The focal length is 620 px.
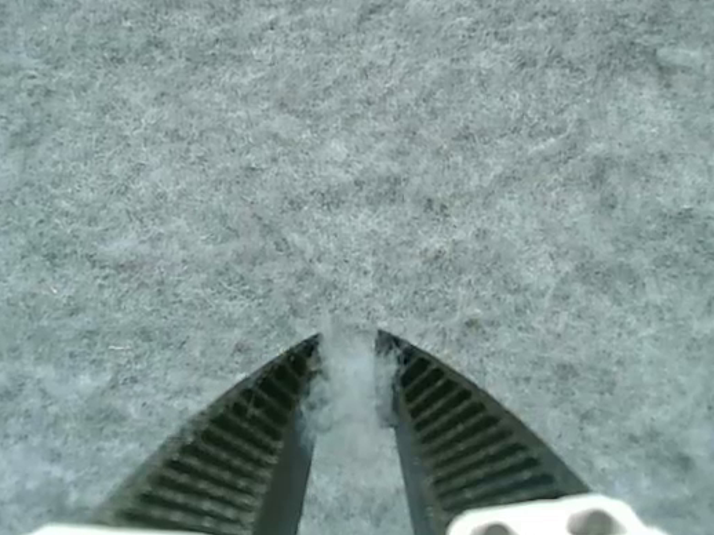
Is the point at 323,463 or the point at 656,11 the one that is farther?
the point at 656,11

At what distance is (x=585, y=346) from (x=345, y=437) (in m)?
0.06

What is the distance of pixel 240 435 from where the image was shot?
10.2 centimetres

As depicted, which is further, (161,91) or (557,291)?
(161,91)

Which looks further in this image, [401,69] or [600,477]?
[401,69]

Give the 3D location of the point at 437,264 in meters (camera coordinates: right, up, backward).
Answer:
(0.021, 0.001, -0.164)

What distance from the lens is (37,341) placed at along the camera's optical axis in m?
0.17

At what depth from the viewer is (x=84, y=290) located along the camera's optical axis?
170 mm

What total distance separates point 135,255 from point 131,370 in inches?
1.22

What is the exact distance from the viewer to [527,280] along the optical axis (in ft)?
0.53

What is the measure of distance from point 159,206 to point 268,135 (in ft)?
0.12

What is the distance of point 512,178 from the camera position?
6.61 inches

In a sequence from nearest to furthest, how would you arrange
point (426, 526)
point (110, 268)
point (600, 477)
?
point (426, 526) → point (600, 477) → point (110, 268)

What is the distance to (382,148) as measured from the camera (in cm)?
17.3

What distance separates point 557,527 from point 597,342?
0.288ft

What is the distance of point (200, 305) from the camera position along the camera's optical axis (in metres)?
0.17

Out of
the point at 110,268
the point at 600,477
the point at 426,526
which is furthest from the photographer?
the point at 110,268

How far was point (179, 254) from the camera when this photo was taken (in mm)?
171

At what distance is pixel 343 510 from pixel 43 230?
112 mm

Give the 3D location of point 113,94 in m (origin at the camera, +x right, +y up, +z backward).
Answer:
(-0.072, 0.051, -0.185)

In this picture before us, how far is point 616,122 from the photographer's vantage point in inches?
6.67

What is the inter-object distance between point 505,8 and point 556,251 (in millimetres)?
75

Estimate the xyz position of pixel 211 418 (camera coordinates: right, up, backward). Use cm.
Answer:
(-2.4, -2.5, -10.6)
